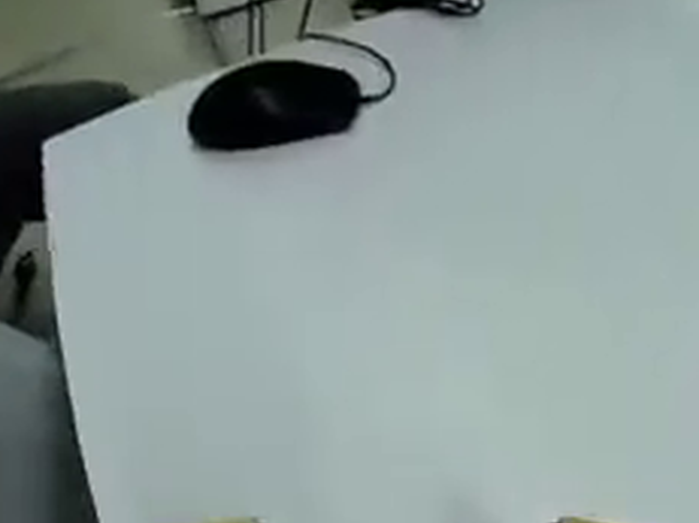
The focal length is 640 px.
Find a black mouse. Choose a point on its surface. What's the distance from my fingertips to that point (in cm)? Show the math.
Where the fingertips would meet: at (434, 510), depth ~ 12.8 cm
Black mouse: at (270, 101), depth ~ 38.9 cm
Ahead = object depth - fingertip depth = 38.9 - 12.8 = 26.1 cm
Right of the fingertips ~ -8.1 cm
Down from the fingertips ~ -14.9 cm
Total distance = sqrt(ahead**2 + right**2 + down**2) = sqrt(26.1**2 + (-8.1)**2 + (-14.9)**2) = 31.1 cm
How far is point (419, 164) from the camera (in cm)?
37.8
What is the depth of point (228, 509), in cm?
25.6
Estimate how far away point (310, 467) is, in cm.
26.7
